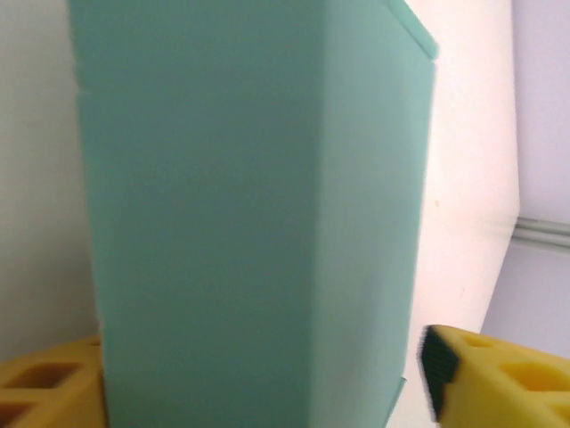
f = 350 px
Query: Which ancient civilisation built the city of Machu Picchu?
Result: The Inca civilisation
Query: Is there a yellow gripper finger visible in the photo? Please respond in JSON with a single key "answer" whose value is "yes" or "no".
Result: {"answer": "yes"}
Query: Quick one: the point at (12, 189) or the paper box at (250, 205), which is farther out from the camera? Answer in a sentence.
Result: The point at (12, 189) is deeper.
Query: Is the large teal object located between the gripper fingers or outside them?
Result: Between the gripper fingers
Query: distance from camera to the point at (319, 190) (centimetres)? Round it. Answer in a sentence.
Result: The point at (319, 190) sits about 5 centimeters away.
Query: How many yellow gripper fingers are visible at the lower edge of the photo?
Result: Two
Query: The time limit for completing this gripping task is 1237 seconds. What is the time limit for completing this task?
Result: 1237 seconds
